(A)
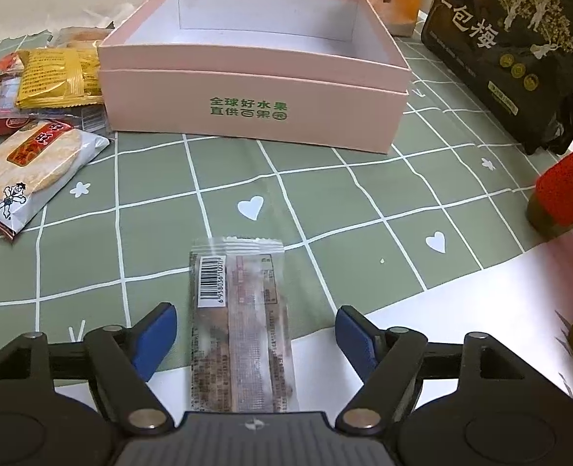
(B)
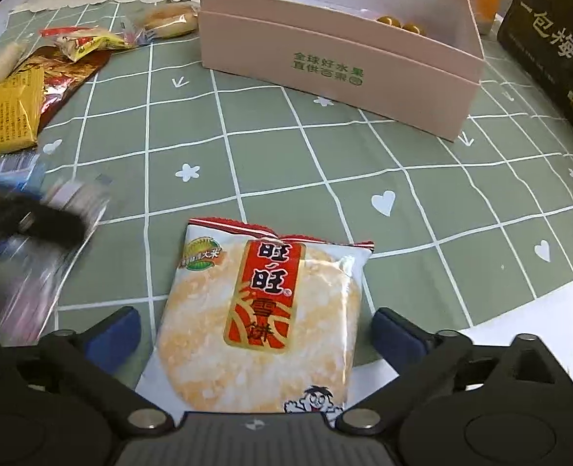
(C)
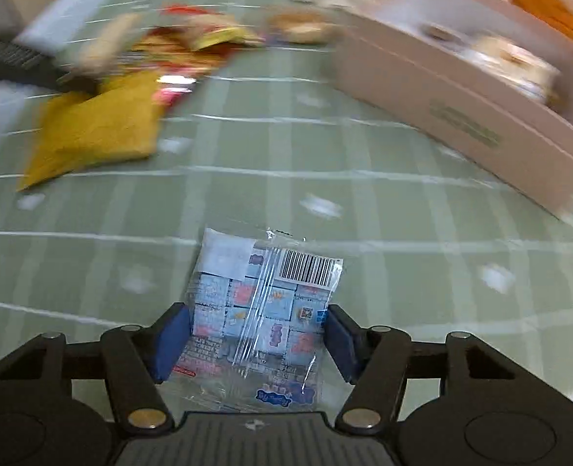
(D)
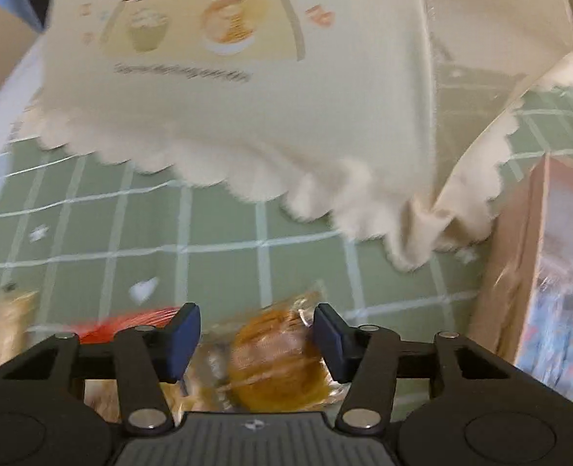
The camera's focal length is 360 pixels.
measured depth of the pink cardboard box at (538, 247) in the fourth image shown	12.7 cm
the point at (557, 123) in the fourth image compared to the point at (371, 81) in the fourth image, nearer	the point at (371, 81) in the fourth image
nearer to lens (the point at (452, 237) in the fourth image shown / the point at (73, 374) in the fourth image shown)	the point at (73, 374) in the fourth image shown
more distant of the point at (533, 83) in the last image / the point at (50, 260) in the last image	the point at (533, 83) in the last image
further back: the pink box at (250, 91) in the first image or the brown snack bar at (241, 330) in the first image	the pink box
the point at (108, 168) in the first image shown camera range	21.4 cm
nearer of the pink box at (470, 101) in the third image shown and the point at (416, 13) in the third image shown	the pink box at (470, 101) in the third image shown
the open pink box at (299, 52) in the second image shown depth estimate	22.5 cm
